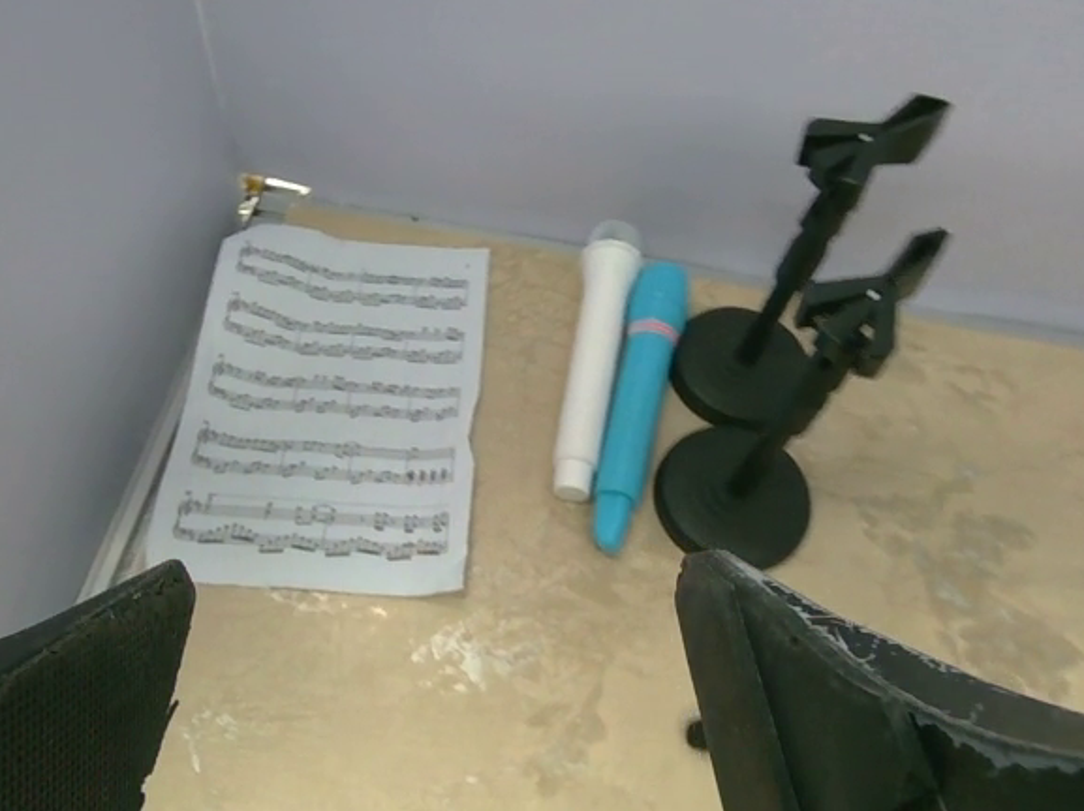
Query: What distance separates the printed sheet-music page @ column 314, row 494 from the camera (cm)?
Result: about 54.5 cm
Query: If I'm looking through this camera, how far away is the white microphone @ column 613, row 256 (cm)?
Result: about 61.7 cm
Query: Any idea how wide the printed sheet-music page @ column 314, row 494 is (cm)?
Result: about 19.7 cm
